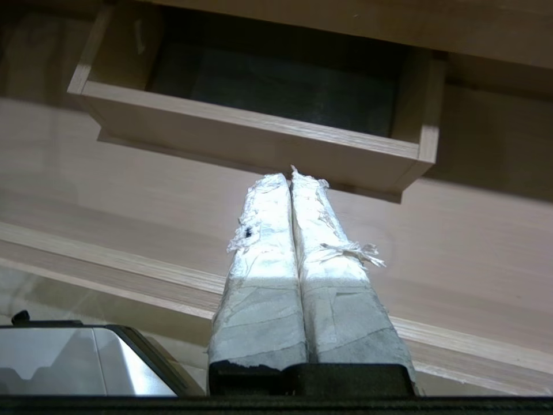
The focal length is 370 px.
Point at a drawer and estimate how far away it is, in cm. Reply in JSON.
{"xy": [258, 95], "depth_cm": 54.1}
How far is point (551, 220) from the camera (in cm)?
47.6
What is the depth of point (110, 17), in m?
0.451
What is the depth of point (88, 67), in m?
0.431
